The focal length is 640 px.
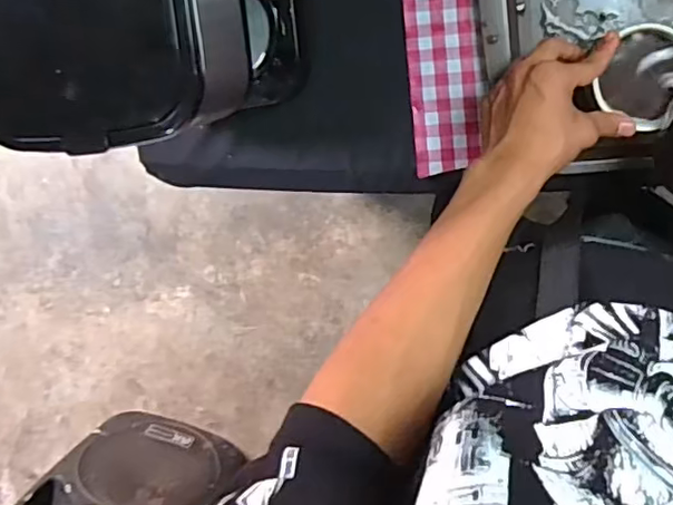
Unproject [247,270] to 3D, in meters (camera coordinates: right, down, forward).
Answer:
(-0.172, 0.026, 1.365)

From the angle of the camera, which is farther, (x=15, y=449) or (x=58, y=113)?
(x=15, y=449)

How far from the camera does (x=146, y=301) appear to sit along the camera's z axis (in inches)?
55.76

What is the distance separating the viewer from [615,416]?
11.36 inches

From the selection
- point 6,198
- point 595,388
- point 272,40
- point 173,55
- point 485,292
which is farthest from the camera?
point 6,198

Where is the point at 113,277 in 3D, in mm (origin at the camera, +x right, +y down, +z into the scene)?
(-445, 36, 1396)

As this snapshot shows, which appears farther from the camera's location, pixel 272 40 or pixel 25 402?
pixel 25 402

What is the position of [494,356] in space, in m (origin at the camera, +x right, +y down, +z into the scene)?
(0.092, 0.057, 0.371)

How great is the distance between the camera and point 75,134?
36.9 centimetres

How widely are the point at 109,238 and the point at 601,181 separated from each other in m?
1.10

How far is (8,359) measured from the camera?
57.26 inches

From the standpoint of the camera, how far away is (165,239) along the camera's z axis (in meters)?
1.37

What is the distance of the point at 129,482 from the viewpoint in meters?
1.30

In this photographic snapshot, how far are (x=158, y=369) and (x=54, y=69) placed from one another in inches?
45.43

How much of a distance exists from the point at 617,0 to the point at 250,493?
1.524ft

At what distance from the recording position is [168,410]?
4.777ft

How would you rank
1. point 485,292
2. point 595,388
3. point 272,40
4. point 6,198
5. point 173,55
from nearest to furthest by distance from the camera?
point 595,388, point 173,55, point 485,292, point 272,40, point 6,198

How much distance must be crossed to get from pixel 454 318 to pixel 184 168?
1.082 feet

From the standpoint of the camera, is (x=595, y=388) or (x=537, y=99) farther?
(x=537, y=99)

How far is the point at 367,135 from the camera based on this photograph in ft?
1.96

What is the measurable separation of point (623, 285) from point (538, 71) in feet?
0.52

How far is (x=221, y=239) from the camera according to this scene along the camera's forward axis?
1.37 metres

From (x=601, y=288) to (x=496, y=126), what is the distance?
0.459 ft
